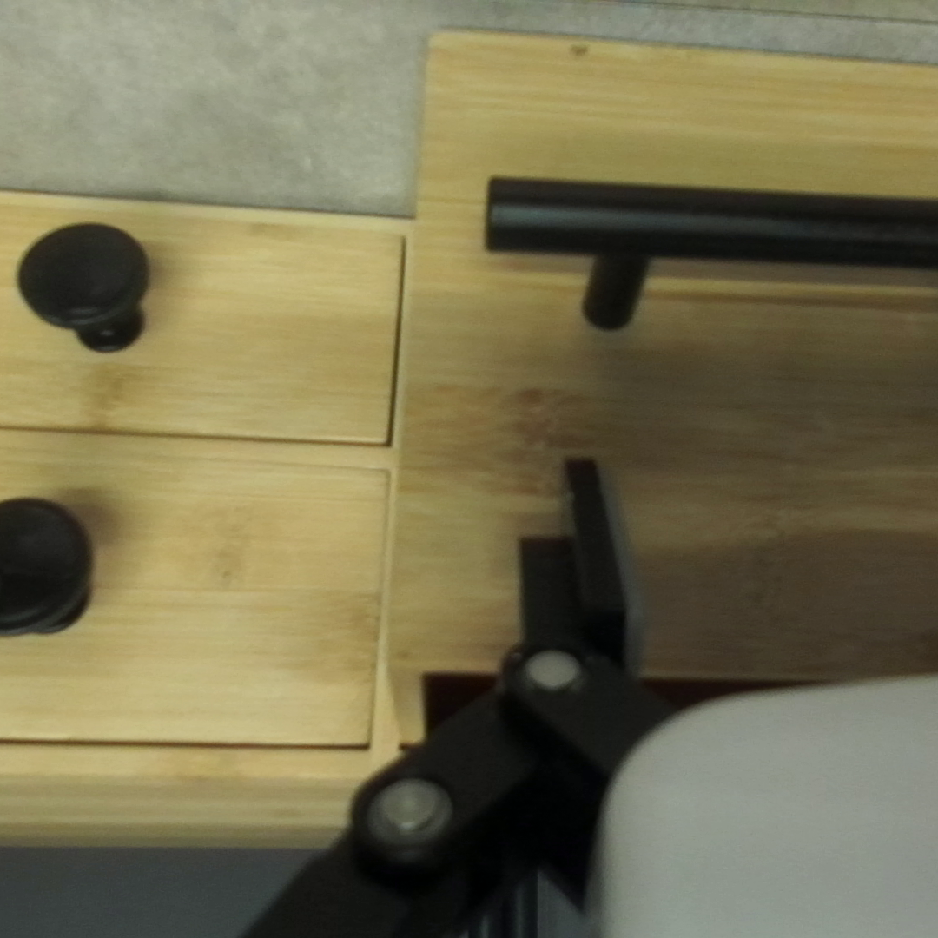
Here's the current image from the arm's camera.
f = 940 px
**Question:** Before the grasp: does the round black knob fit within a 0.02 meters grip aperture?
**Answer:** no

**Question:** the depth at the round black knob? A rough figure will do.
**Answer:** ~0.23 meters

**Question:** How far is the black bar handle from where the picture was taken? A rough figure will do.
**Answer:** ~0.15 meters

